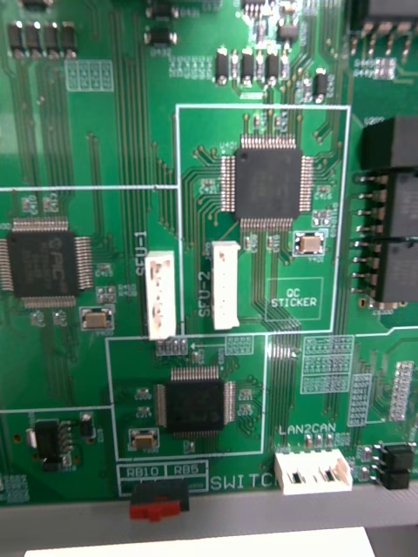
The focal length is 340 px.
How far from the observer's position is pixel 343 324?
0.184ft

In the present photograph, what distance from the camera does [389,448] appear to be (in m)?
0.062

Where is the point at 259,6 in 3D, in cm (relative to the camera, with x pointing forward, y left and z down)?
(4.4, -0.7, -3.5)

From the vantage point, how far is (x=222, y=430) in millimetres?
60

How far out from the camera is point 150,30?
4.4cm

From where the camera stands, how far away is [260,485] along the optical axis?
0.063 m

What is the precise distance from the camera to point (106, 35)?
4.4 centimetres

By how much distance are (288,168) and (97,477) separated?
61 mm

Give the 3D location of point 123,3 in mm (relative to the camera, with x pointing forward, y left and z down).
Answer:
(43, 10, -35)

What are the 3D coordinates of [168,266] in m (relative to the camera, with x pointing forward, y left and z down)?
(0.051, 0.005, -0.002)

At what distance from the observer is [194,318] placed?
0.054 metres

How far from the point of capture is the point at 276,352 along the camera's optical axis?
57 millimetres

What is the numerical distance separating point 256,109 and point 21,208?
0.036 metres

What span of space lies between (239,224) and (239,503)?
52 millimetres

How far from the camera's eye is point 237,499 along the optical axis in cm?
6.4

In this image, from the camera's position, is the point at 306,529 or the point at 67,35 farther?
the point at 306,529

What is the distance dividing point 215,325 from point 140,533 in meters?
0.046

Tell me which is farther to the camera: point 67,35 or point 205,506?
point 205,506

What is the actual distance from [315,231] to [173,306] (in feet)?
0.080
